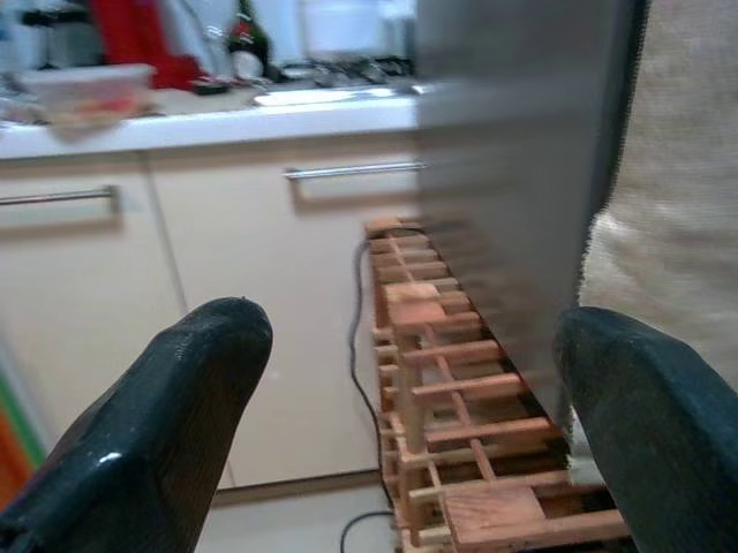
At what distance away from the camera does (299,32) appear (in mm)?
960

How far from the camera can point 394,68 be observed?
2.828ft

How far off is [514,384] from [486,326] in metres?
0.09

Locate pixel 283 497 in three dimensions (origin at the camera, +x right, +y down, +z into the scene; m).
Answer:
(-0.186, 0.440, 0.953)

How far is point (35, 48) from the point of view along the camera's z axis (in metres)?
0.87

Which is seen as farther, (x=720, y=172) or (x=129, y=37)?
(x=129, y=37)

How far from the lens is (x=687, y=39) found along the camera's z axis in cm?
17.5

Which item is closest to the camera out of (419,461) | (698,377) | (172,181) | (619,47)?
(698,377)

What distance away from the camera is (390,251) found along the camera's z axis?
644 millimetres

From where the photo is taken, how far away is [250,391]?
3.84 inches

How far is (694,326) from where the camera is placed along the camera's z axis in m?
0.22

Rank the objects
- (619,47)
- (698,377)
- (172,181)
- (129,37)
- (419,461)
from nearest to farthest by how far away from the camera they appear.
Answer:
(698,377), (619,47), (419,461), (172,181), (129,37)

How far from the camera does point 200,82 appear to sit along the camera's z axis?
851 millimetres

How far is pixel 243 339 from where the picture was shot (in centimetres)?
8.7

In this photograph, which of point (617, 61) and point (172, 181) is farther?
point (172, 181)

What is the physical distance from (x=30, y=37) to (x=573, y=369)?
44.50 inches

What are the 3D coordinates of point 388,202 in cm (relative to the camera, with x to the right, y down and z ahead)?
(1.9, -11.5, 69.9)

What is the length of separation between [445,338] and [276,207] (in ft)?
1.19

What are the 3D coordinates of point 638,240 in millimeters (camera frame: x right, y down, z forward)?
(116, -18, 207)

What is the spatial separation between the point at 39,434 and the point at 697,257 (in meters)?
1.00

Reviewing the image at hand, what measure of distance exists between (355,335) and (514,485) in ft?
1.68

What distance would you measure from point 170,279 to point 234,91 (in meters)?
0.36
